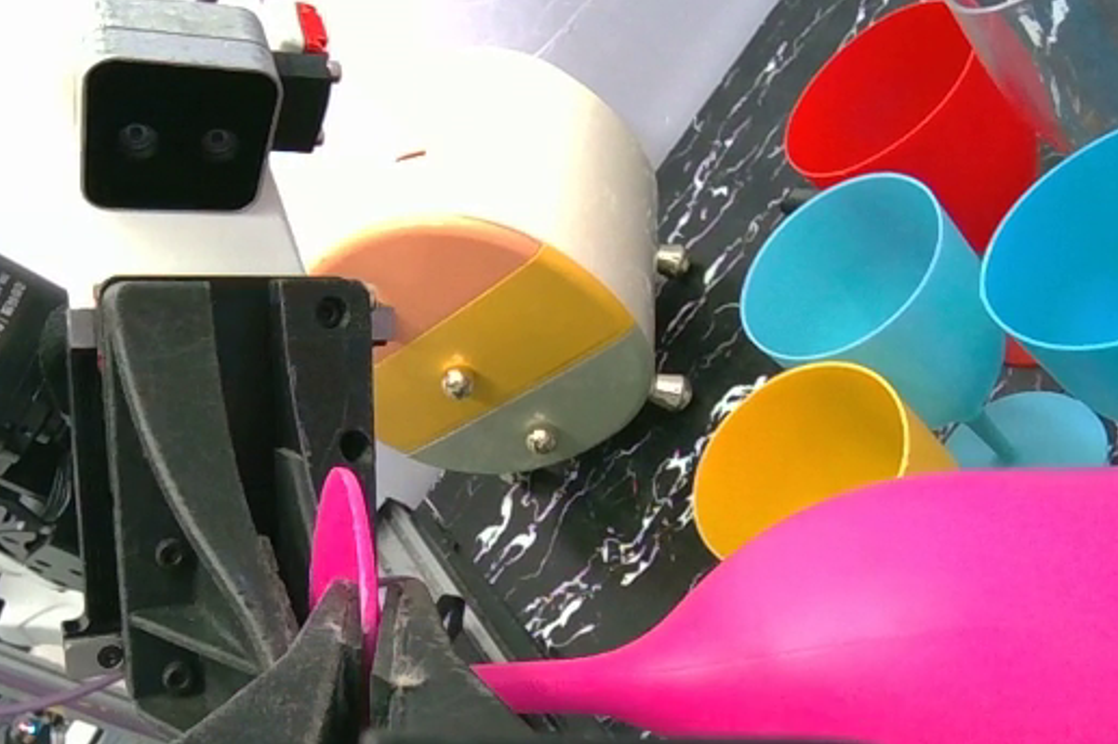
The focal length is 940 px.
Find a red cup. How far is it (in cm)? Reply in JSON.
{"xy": [887, 85], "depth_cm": 41.6}
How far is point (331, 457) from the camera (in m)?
0.209
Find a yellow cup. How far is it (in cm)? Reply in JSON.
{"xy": [824, 435], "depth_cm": 36.6}
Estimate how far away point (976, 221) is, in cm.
39.2
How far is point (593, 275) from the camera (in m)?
0.537
